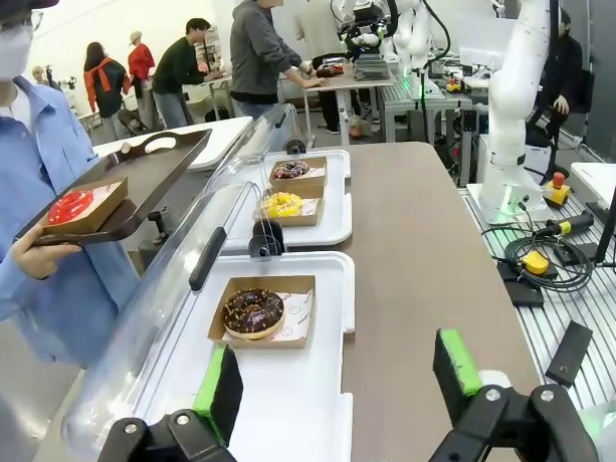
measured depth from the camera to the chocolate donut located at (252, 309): 521 mm.
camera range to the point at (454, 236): 661 mm.
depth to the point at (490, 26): 1937 mm.
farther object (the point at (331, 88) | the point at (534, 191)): The point at (331, 88).
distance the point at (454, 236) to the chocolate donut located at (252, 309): 402 mm.
